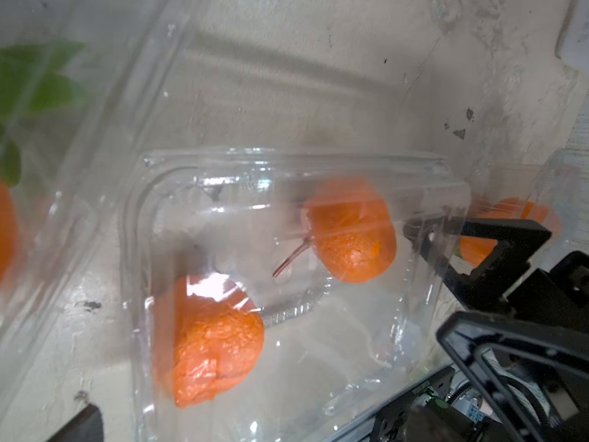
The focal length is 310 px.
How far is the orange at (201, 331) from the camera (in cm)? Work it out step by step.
Real size: about 5.4 cm
Opposite edges: (174, 283), (232, 388)
Size in pixels = sqrt((232 - 174)^2 + (388 - 283)^2) = 120 px
Depth = focal length * real size / size in pixels = 310 * 5.4 / 120 = 13.9 cm
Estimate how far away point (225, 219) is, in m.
0.157
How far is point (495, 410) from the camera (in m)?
0.128
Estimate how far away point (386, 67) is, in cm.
20.0
